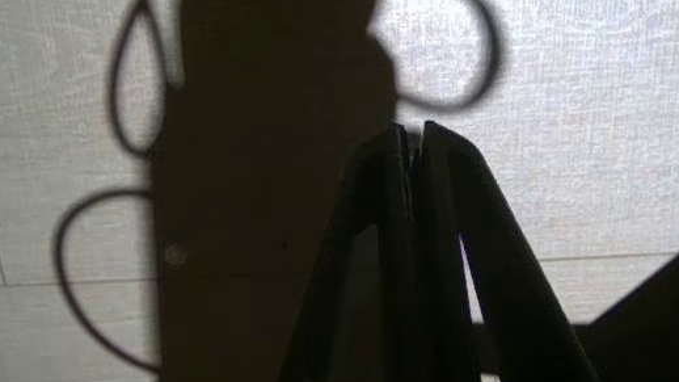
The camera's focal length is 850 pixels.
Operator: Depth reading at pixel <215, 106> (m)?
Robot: 0.458 m
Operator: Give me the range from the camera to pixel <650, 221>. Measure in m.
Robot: 0.479 m
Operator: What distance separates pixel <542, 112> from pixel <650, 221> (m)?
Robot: 0.092 m
